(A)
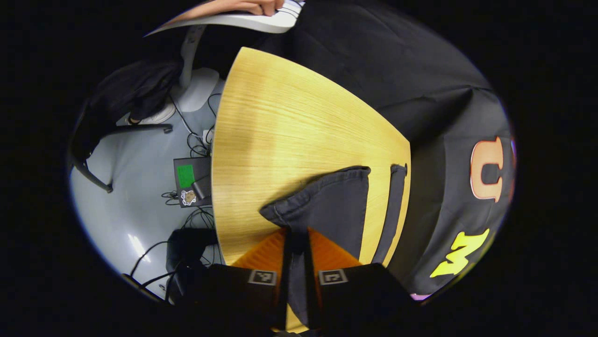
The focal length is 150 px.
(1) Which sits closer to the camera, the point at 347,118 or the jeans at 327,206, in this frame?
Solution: the jeans at 327,206
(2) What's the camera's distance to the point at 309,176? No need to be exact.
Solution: 6 inches
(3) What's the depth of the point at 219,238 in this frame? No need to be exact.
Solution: 4 inches
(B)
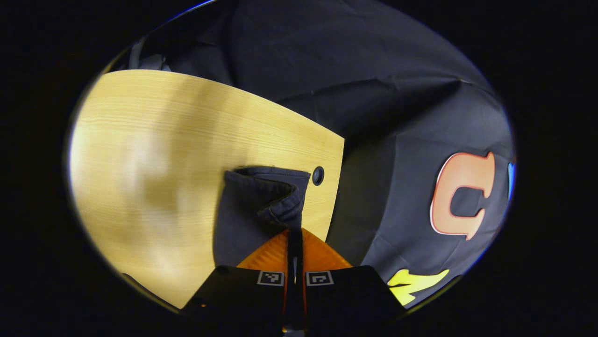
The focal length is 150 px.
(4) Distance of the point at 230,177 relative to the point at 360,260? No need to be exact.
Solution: 21 inches
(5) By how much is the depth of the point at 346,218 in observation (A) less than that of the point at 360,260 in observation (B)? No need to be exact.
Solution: 10 inches
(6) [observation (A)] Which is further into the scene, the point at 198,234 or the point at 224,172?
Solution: the point at 198,234
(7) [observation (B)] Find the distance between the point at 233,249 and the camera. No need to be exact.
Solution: 8 inches
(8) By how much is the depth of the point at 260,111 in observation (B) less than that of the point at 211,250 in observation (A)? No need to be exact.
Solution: 15 inches
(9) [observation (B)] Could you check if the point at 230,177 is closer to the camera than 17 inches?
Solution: yes
